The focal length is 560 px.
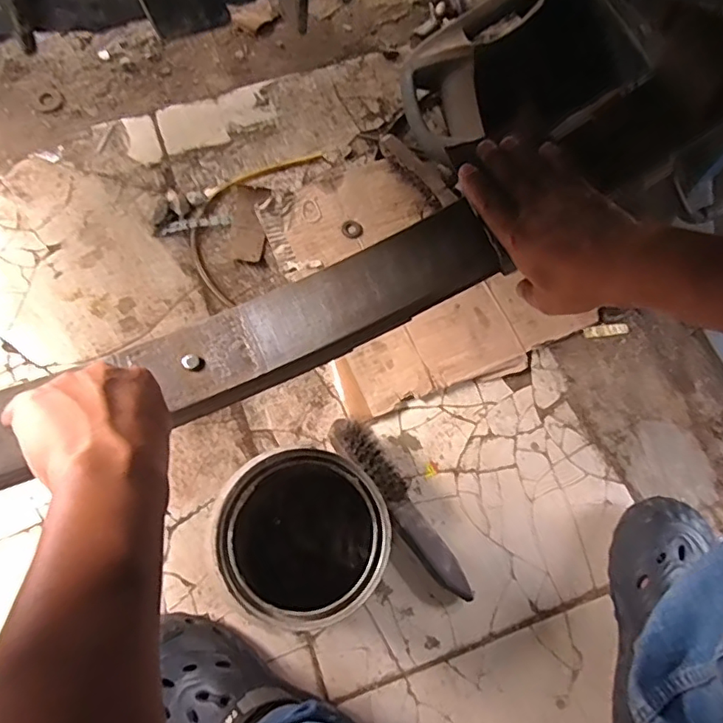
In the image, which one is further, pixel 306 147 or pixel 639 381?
pixel 306 147

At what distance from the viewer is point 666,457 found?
26.67 inches

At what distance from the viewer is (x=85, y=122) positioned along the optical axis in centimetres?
80.7

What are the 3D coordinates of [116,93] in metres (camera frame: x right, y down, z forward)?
(-0.360, -0.394, 0.820)

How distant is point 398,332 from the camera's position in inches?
27.93

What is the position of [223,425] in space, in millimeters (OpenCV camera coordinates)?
(-166, 77, 675)

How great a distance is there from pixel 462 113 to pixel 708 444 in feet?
1.721

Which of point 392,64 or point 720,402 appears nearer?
point 720,402

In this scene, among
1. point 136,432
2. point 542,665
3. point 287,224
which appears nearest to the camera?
point 136,432

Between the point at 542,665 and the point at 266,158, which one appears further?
the point at 266,158

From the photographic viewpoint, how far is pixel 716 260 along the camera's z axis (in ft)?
1.060

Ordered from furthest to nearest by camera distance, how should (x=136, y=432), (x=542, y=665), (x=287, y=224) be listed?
(x=287, y=224) > (x=542, y=665) > (x=136, y=432)

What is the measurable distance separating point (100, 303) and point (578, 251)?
58.6cm

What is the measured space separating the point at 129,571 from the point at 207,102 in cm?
75.7

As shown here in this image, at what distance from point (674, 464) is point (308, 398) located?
45.0cm

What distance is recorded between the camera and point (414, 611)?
1.985ft

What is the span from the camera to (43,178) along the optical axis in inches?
30.19

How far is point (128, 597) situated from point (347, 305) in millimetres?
273

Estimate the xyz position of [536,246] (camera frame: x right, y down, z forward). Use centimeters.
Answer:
(12.4, -8.2, 39.5)

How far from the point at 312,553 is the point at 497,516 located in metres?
0.216

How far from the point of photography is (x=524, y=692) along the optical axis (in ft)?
1.889

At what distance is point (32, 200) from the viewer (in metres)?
0.756

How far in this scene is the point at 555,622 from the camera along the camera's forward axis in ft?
1.969
